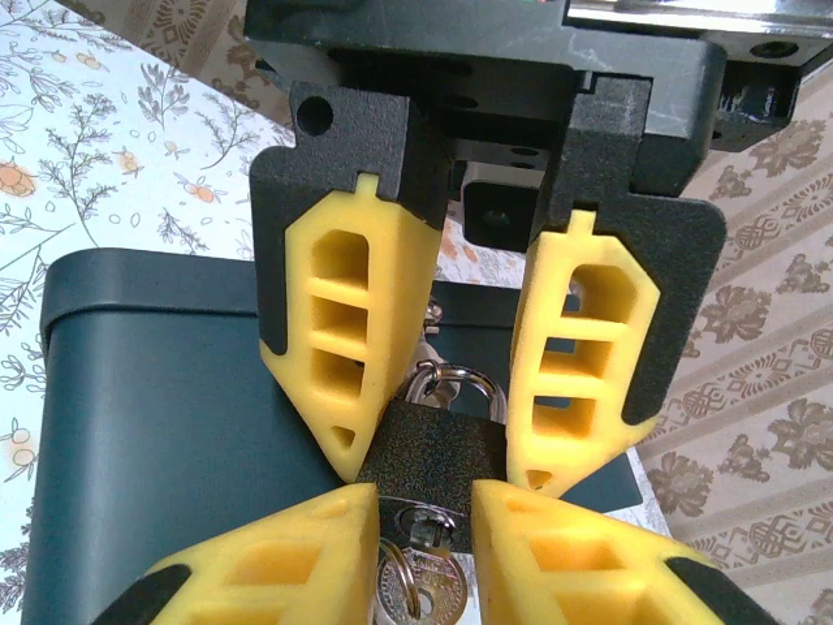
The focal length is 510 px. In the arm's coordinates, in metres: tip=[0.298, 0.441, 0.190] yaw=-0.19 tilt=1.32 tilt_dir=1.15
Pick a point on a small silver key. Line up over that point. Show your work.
Small silver key: pixel (422, 589)
Going straight down, the gripper lands at: (395, 522)
Offset right in the picture: about 0.010 m
Offset up in the picture: about -0.009 m
Picture right, in the arm's axes = (cos(yaw), sin(yaw)) = (cos(-0.19), sin(-0.19)) = (0.982, -0.189)
Picture up, in the arm's axes = (-sin(yaw), cos(yaw)) = (0.189, 0.982)
Move = offset right * picture right + offset up * picture up = 0.010 * (0.982, -0.189) + (-0.009) * (0.189, 0.982) = (0.008, -0.011) m
Goal = tip + move = (0.298, 0.441) + (0.008, -0.011) = (0.306, 0.430) m
Length of the move = sqrt(0.008^2 + (-0.011)^2) = 0.014 m
Lined up before the move (within 0.02 m)? 0.014 < 0.02, so yes
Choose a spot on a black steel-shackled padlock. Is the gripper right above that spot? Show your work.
Black steel-shackled padlock: pixel (432, 451)
Going straight down, the gripper lands at: (395, 522)
Offset right in the picture: about 0.001 m
Offset up in the picture: about 0.011 m
Picture right, in the arm's axes = (cos(yaw), sin(yaw)) = (cos(-0.19), sin(-0.19)) = (0.982, -0.189)
Picture up, in the arm's axes = (-sin(yaw), cos(yaw)) = (0.189, 0.982)
Move = offset right * picture right + offset up * picture up = 0.001 * (0.982, -0.189) + 0.011 * (0.189, 0.982) = (0.003, 0.011) m
Goal = tip + move = (0.298, 0.441) + (0.003, 0.011) = (0.301, 0.452) m
Length of the move = sqrt(0.003^2 + 0.011^2) = 0.011 m
Lined up (within 0.02 m)? 0.011 < 0.02, so yes
